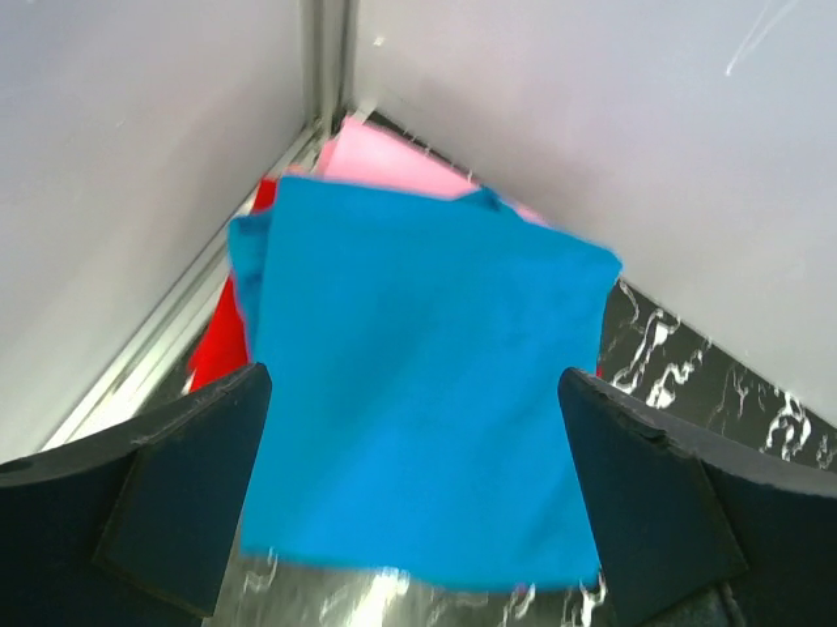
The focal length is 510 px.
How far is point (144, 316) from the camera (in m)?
0.401
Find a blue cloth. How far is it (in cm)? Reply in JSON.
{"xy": [416, 323], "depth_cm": 27.9}
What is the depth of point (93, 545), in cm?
7.0
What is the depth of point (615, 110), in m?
0.327
